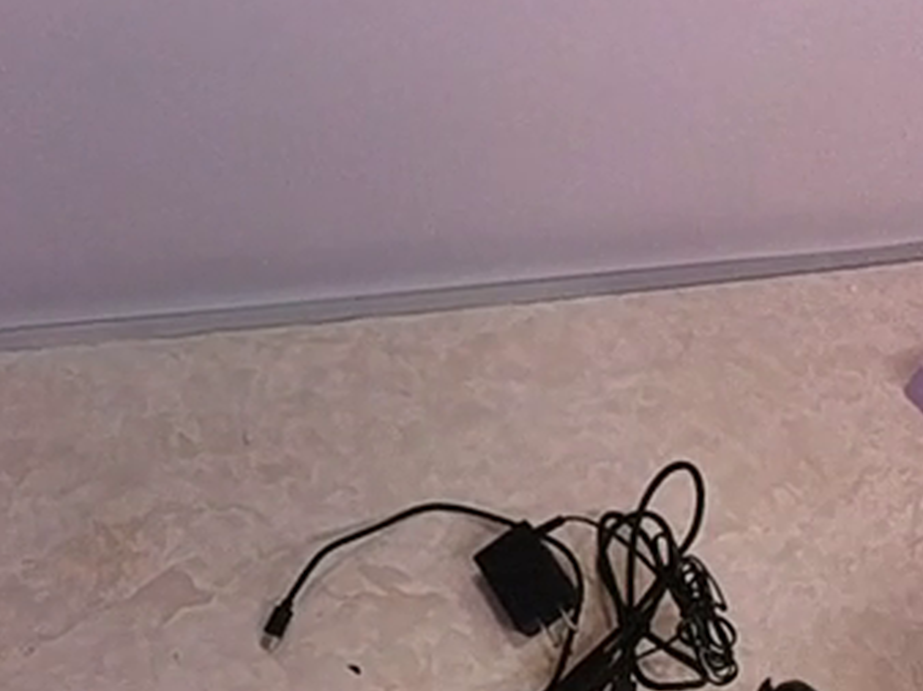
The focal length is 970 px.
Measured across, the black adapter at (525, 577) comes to 0.04 metres.
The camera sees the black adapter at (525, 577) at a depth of 0.47 metres.
